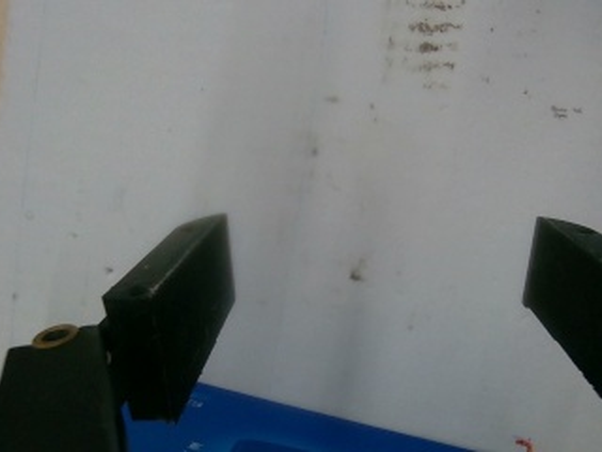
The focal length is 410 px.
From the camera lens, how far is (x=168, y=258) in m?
0.08

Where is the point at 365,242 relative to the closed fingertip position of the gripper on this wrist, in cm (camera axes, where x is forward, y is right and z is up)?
(12.1, 1.7, -0.3)

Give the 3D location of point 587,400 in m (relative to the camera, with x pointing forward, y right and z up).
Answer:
(0.210, 0.158, -0.096)

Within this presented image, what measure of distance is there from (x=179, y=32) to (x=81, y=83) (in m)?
0.07

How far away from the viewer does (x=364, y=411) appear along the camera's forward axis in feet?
0.77

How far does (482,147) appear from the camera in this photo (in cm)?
21.8

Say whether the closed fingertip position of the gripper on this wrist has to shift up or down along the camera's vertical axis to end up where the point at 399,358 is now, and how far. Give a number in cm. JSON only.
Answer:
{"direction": "down", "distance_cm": 7.0}

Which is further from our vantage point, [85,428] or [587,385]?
[587,385]

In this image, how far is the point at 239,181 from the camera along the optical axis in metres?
0.25

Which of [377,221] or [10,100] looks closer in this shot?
[377,221]

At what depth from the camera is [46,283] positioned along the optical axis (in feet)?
0.90

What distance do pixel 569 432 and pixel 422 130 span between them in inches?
7.35

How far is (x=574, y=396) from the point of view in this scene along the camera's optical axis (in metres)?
0.21

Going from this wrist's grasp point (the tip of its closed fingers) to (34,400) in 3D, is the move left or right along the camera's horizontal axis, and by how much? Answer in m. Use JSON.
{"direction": "left", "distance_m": 0.056}

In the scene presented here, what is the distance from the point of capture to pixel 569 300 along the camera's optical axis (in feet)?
0.27

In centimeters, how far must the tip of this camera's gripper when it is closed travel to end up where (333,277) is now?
12.7

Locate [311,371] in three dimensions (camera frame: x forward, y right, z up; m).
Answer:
(0.240, 0.007, -0.086)

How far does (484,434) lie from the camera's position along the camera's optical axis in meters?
0.22

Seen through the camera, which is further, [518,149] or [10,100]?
[10,100]

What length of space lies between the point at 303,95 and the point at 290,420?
18.4cm

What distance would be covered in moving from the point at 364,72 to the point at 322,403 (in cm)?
19.4

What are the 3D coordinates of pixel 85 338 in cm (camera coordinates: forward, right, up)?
(7.0, -3.5, -1.8)

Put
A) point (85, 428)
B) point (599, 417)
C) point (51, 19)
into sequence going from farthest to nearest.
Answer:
point (51, 19)
point (599, 417)
point (85, 428)

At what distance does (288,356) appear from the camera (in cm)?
24.3

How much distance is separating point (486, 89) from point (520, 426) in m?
0.19

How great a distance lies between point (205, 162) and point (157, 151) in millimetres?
32

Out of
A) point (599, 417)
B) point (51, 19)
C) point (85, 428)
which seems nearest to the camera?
point (85, 428)
